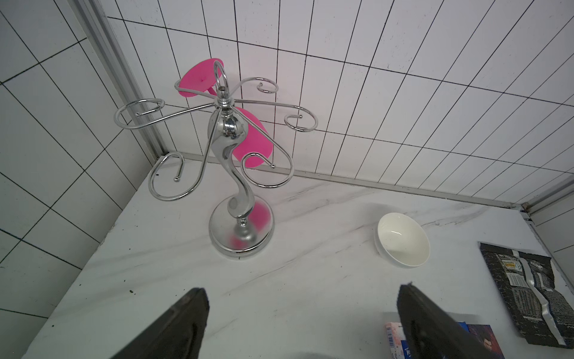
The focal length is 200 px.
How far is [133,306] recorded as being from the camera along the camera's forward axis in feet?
1.17

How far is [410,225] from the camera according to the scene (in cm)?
48.1

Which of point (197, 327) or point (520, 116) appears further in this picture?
point (520, 116)

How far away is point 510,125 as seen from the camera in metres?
0.47

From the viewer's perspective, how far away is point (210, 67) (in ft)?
0.96

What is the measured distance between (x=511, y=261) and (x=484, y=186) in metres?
0.22

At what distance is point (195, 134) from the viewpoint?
1.785ft

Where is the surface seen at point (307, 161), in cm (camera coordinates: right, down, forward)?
(3.6, -5.0, 59.8)

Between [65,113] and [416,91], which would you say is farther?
[416,91]

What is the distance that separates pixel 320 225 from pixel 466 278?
1.178 ft

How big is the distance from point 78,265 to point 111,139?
9.74 inches

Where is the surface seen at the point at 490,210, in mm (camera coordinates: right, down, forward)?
(596, 87, 613)

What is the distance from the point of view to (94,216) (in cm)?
42.0

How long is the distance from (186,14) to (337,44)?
0.909ft

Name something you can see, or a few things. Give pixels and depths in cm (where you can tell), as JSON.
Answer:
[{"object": "pink cup", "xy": [254, 146]}, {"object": "chrome rack", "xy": [225, 130], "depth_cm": 25.9}]

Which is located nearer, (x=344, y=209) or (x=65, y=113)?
(x=65, y=113)

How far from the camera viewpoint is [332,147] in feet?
1.82

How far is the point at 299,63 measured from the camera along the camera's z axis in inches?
16.03
